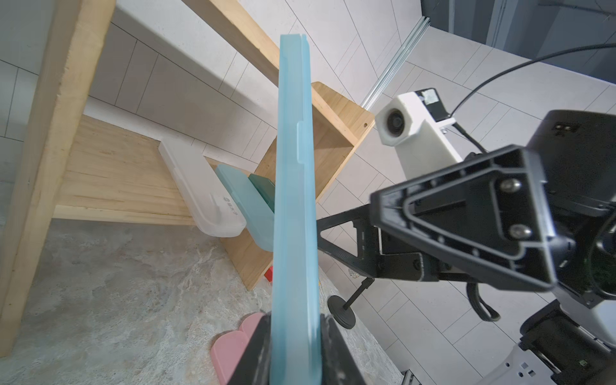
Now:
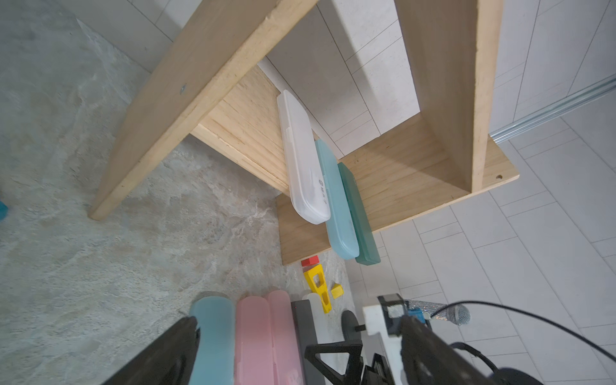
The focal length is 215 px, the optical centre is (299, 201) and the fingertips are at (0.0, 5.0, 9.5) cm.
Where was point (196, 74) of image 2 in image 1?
[34, 164]
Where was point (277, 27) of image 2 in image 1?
[74, 97]
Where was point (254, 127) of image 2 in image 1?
[133, 183]
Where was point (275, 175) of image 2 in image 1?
[172, 214]
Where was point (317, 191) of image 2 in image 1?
[223, 208]
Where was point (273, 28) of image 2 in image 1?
[71, 100]
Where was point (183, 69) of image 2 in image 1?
[28, 165]
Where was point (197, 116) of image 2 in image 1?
[49, 200]
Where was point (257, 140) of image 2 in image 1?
[140, 192]
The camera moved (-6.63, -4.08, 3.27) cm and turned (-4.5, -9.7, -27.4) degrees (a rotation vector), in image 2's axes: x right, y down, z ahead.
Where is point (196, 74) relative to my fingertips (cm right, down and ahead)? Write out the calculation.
Match in image 1: (34, 164)
Lens distortion: small
With the camera's turn undone = (34, 164) rotated by (4.5, 9.7, 27.4) degrees = (144, 58)
Shift in x = 144 - 196 = -52 px
Pixels from centre = 144 - 299 = -155 px
Depth = (focal length * move right - pixels from centre * move ahead) / shift = (215 * (-6.63) - (-155) * 3.27) / (-52) = (-1425.45 - (-506.85)) / (-52) = -918.6 / (-52) = 17.7 cm
Right of the camera: about -8.5 cm
Down from the camera: about -9.8 cm
Offset = (right, down, depth) - fingertips = (-8.5, -9.8, 17.7) - (0.0, 5.0, 9.5) = (-8.5, -14.8, 8.2) cm
Would closing now pinch that exact spot? no
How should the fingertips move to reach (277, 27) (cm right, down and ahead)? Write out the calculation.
Match in image 1: (74, 97)
Lens distortion: small
With the camera's turn undone = (74, 97) rotated by (4.5, 9.7, 27.4) degrees = (196, 12)
Shift in x = 196 - 277 = -81 px
Pixels from centre = 196 - 299 = -103 px
Depth = (focal length * move right - pixels from centre * move ahead) / shift = (215 * (-6.63) - (-103) * 3.27) / (-81) = (-1425.45 - (-336.81)) / (-81) = -1088.64 / (-81) = 13.4 cm
Right of the camera: about -1.4 cm
Down from the camera: about -10.2 cm
Offset = (right, down, depth) - fingertips = (-1.4, -10.2, 13.4) - (0.0, 5.0, 9.5) = (-1.4, -15.2, 3.9) cm
Would closing now pinch that exact spot? no
